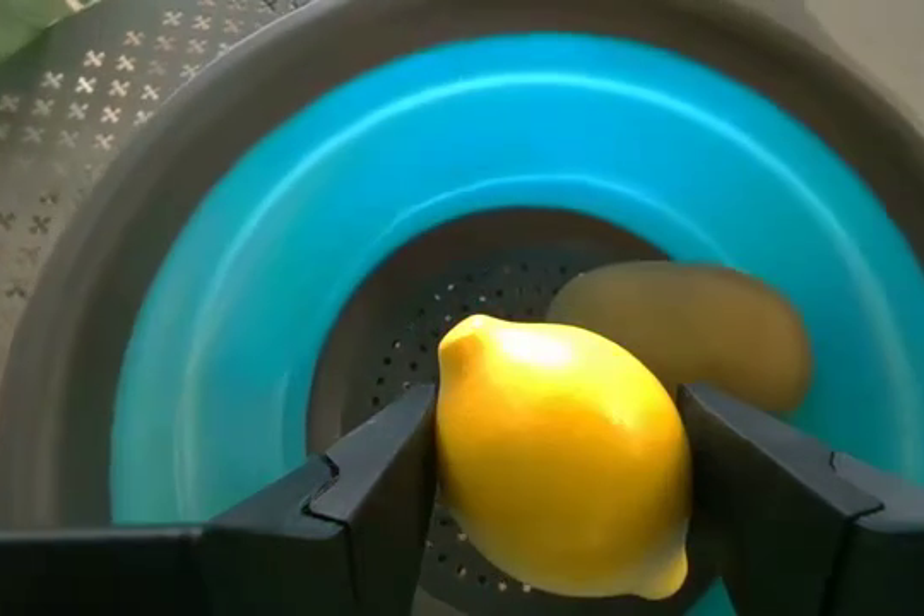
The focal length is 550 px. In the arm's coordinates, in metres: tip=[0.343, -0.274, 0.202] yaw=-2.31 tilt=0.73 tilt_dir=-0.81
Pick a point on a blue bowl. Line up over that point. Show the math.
Blue bowl: pixel (213, 308)
Spot straight below the gripper: (568, 402)
Offset right in the picture ≈ -0.077 m
Offset up in the picture ≈ 0.022 m
Picture right, in the arm's axes = (cos(yaw), sin(yaw)) = (cos(-2.31), sin(-2.31)) = (-0.674, -0.739)
Picture up, in the arm's axes = (-sin(yaw), cos(yaw)) = (0.739, -0.674)
Move = offset right · picture right + offset up · picture up = -0.077 · (-0.674, -0.739) + 0.022 · (0.739, -0.674) = (0.068, 0.042) m
New position = tip + move = (0.343, -0.274) + (0.068, 0.042) = (0.411, -0.232) m
Distance to move = √(0.068² + 0.042²) = 0.080 m
Lined up before the move (within 0.02 m)? 0.080 ≥ 0.02, so no
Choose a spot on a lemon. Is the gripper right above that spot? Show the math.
Lemon: pixel (565, 454)
Spot straight below the gripper: (568, 402)
Offset right in the picture ≈ -0.003 m
Offset up in the picture ≈ -0.013 m
Picture right, in the arm's axes = (cos(yaw), sin(yaw)) = (cos(-2.31), sin(-2.31)) = (-0.674, -0.739)
Picture up, in the arm's axes = (-sin(yaw), cos(yaw)) = (0.739, -0.674)
Move = offset right · picture right + offset up · picture up = -0.003 · (-0.674, -0.739) + (-0.013) · (0.739, -0.674) = (-0.008, 0.011) m
New position = tip + move = (0.343, -0.274) + (-0.008, 0.011) = (0.335, -0.263) m
Distance to move = √((-0.008)² + 0.011²) = 0.014 m
Lined up (within 0.02 m)? 0.014 < 0.02, so yes
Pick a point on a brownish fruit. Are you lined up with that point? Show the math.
Brownish fruit: pixel (707, 325)
Spot straight below the gripper: (568, 402)
Offset right in the picture ≈ 0.038 m
Offset up in the picture ≈ 0.022 m
Picture right, in the arm's axes = (cos(yaw), sin(yaw)) = (cos(-2.31), sin(-2.31)) = (-0.674, -0.739)
Picture up, in the arm's axes = (-sin(yaw), cos(yaw)) = (0.739, -0.674)
Move = offset right · picture right + offset up · picture up = 0.038 · (-0.674, -0.739) + 0.022 · (0.739, -0.674) = (-0.009, -0.043) m
New position = tip + move = (0.343, -0.274) + (-0.009, -0.043) = (0.334, -0.317) m
Distance to move = √((-0.009)² + (-0.043)²) = 0.044 m
Lined up (within 0.02 m)? 0.044 ≥ 0.02, so no
